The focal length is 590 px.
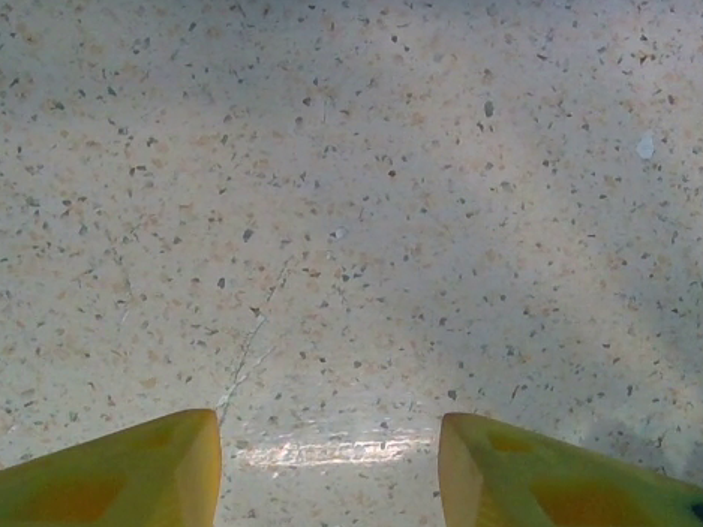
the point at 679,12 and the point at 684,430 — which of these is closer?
the point at 679,12

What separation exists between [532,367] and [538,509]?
0.558ft

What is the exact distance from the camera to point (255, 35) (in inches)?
7.31

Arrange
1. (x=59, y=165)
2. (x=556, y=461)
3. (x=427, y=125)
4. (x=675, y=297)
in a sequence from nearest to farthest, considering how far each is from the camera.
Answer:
(x=556, y=461) → (x=59, y=165) → (x=427, y=125) → (x=675, y=297)

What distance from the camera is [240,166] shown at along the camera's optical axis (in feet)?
0.63

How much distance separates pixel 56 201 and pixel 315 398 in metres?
0.11

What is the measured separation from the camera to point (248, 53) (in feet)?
0.61

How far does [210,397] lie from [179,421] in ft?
0.41

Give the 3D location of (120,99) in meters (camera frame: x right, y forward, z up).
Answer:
(-0.074, 0.181, 0.053)

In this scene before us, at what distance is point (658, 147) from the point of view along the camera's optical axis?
0.22m

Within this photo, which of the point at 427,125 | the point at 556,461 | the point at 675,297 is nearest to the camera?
the point at 556,461

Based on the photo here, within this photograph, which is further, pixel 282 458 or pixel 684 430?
pixel 684 430

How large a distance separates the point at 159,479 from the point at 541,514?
42 millimetres

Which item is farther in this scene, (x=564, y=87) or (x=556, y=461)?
(x=564, y=87)

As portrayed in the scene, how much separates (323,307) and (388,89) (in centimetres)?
7.9

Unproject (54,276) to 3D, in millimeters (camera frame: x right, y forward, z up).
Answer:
(-98, 188, -4)

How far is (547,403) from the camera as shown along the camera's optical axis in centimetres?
23.1

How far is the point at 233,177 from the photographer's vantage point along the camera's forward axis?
193 mm

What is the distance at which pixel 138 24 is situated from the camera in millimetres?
178

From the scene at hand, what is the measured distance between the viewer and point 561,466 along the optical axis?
0.241ft

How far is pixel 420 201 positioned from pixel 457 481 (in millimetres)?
133

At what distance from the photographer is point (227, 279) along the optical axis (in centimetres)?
19.9

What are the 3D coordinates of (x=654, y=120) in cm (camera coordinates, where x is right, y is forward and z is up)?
(11.2, 21.8, 5.3)
